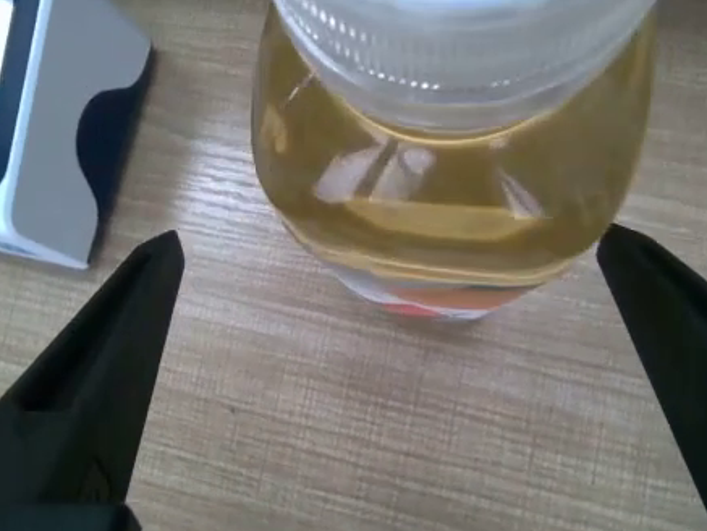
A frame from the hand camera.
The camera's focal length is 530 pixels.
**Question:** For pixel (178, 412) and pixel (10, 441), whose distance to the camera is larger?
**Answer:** pixel (178, 412)

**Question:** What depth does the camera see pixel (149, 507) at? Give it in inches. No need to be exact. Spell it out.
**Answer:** nine inches

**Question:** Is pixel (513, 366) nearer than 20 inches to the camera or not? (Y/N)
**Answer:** Y

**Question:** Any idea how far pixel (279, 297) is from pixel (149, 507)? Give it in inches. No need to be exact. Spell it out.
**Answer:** four inches

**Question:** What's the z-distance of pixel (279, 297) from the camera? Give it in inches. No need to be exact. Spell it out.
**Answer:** nine inches

